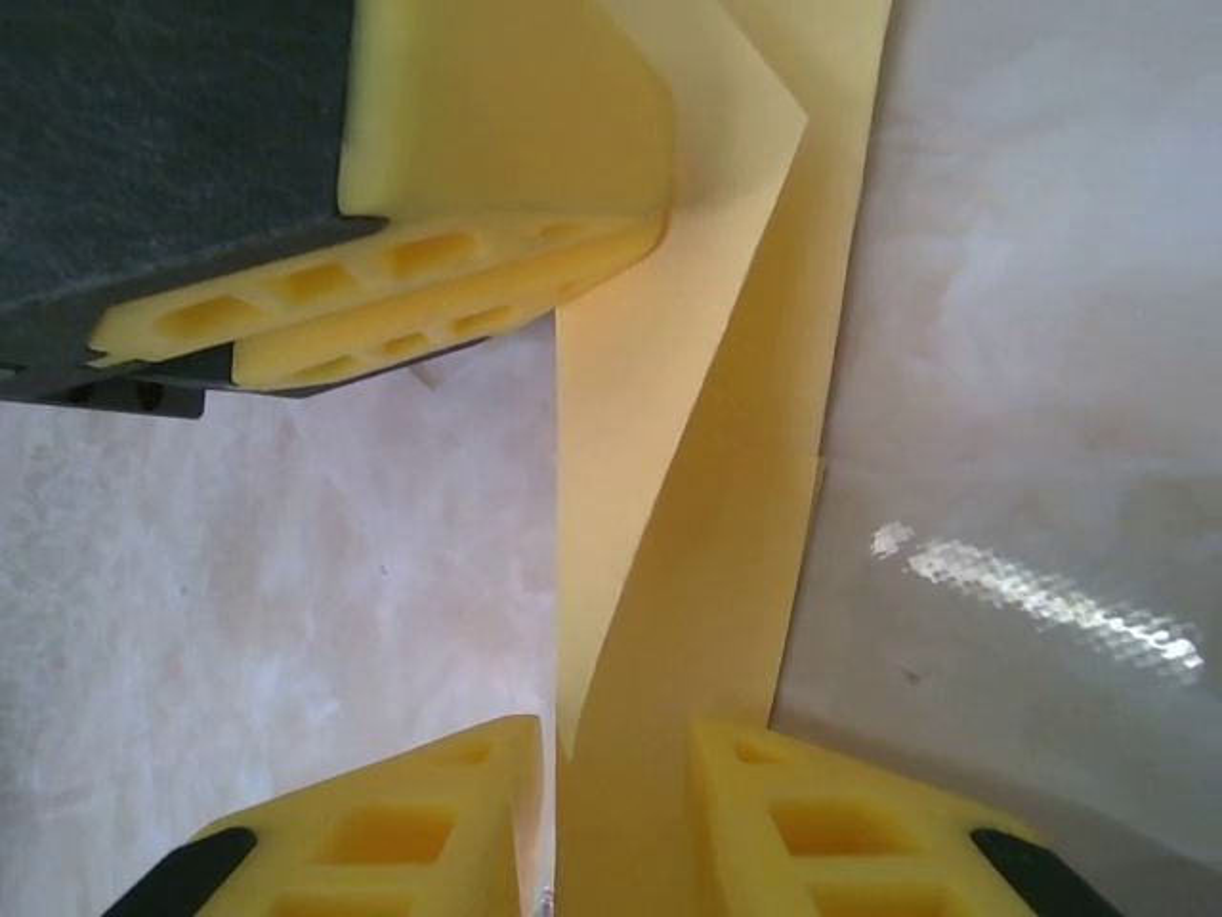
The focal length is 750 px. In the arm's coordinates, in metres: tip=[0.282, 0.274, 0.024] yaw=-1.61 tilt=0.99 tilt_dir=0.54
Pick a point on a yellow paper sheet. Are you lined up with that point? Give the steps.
Yellow paper sheet: at (694, 644)
Where the gripper would land if it went straight down: (617, 750)
Gap right in the picture ~ 0.011 m
Gap up in the picture ~ 0.012 m
Picture right, in the arm's axes = (cos(yaw), sin(yaw)) = (cos(-1.61), sin(-1.61)) = (-0.039, -0.999)
Picture up, in the arm's axes = (-sin(yaw), cos(yaw)) = (0.999, -0.039)
Move = gap right * picture right + gap up * picture up = 0.011 * (-0.039, -0.999) + 0.012 * (0.999, -0.039) = (0.012, -0.011) m
Goal = tip + move = (0.282, 0.274) + (0.012, -0.011) = (0.294, 0.263) m
Distance to move = sqrt(0.012**2 + (-0.011)**2) = 0.016 m
Lined up (within 0.02 m)? 0.016 < 0.02, so yes
